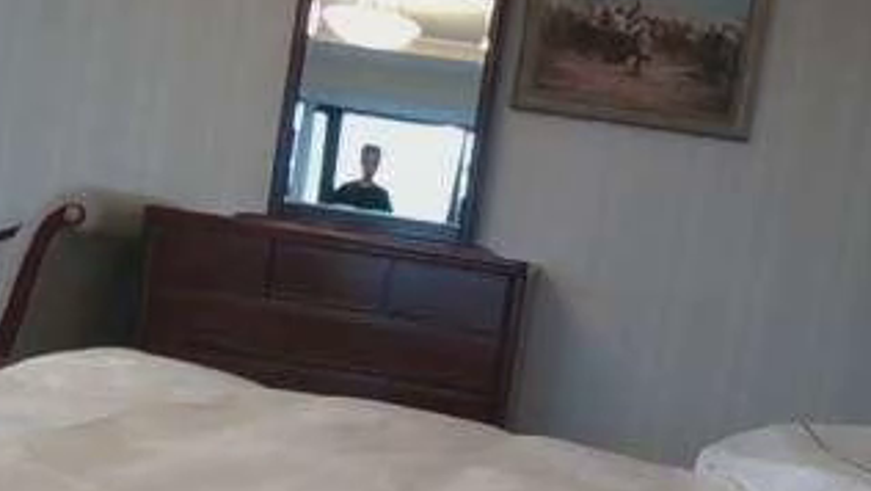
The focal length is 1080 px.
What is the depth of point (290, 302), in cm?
317.4
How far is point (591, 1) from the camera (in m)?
3.559
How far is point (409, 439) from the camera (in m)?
1.349
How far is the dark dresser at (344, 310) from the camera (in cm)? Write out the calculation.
True size ≈ 113.0 cm
Endpoints: (145, 276), (519, 341)
Size in the image = √((519 − 145)² + (341 − 276)²) = 380 px
Depth = focal length × true size ÷ size in the image = 1080 × 113.0 ÷ 380 = 321.2 cm
